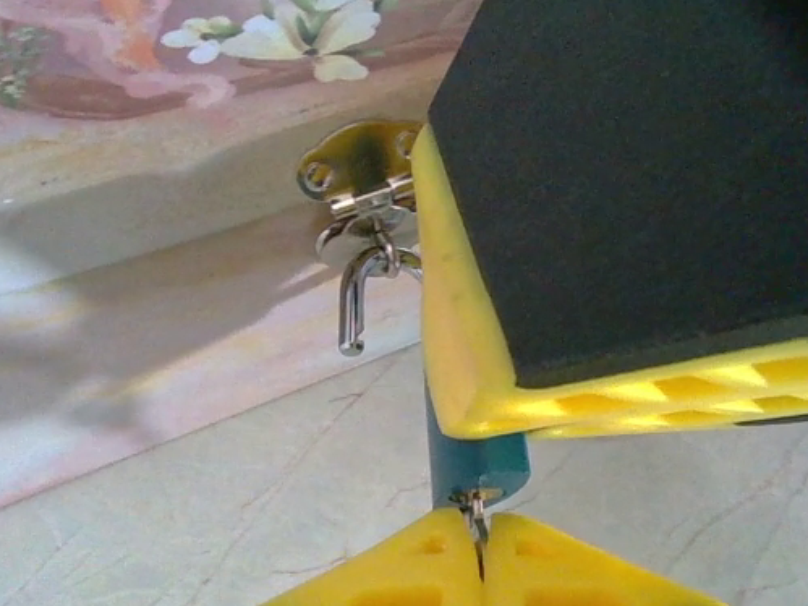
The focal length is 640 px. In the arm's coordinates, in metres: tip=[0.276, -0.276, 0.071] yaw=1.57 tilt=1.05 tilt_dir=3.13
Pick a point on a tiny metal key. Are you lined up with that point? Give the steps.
Tiny metal key: at (478, 512)
Going straight down, the gripper lands at: (485, 547)
Offset right in the image ≈ -0.001 m
Offset up in the image ≈ 0.003 m
Image right, in the arm's axes = (cos(yaw), sin(yaw)) = (cos(1.57), sin(1.57)) = (0.001, 1.000)
Image up, in the arm's axes = (-sin(yaw), cos(yaw)) = (-1.000, 0.001)
Move = offset right × image right + offset up × image up = -0.001 × (0.001, 1.000) + 0.003 × (-1.000, 0.001) = (-0.003, -0.001) m
New position = tip + move = (0.276, -0.276) + (-0.003, -0.001) = (0.273, -0.277) m
Distance to move = √((-0.003)² + (-0.001)²) = 0.003 m
Lined up (within 0.02 m)? 0.003 < 0.02, so yes
